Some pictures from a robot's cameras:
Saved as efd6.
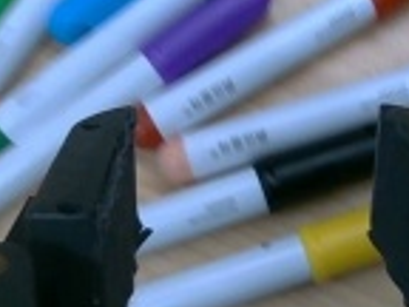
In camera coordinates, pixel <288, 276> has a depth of 184 mm.
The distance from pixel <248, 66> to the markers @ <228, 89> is 10 mm.
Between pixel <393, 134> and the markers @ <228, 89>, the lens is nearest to pixel <393, 134>.
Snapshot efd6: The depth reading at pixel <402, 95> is 193 mm.
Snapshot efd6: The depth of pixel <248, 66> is 197 mm.
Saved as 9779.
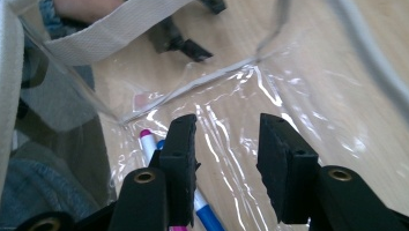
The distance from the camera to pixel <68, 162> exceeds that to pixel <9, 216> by 114 mm.
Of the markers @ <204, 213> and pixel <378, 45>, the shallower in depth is the markers @ <204, 213>.
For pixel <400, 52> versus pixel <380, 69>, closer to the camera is pixel <380, 69>.
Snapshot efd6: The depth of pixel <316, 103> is 194 mm.
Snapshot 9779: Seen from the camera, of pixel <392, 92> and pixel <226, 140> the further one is pixel <226, 140>.
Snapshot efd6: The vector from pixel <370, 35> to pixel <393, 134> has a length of 124 mm.
